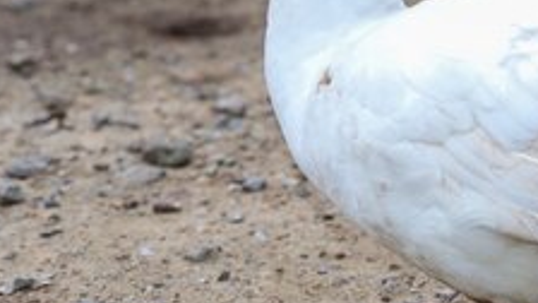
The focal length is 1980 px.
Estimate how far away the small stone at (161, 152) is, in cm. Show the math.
Edge pixels: (131, 152), (194, 152)
True size ≈ 13.8 cm
Size in pixels = 194 - 131 = 63 px
Depth = focal length × true size / size in pixels = 1980 × 13.8 / 63 = 433.7 cm
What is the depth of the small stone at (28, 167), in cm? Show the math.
Edge pixels: (3, 174), (53, 160)
True size ≈ 11.3 cm
Size in pixels = √((53 - 3)² + (174 - 160)²) = 52 px
Depth = focal length × true size / size in pixels = 1980 × 11.3 / 52 = 430.3 cm
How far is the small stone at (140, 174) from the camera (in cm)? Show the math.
Edge pixels: (116, 180), (164, 170)
True size ≈ 10.6 cm
Size in pixels = √((164 - 116)² + (180 - 170)²) = 49 px
Depth = focal length × true size / size in pixels = 1980 × 10.6 / 49 = 428.3 cm
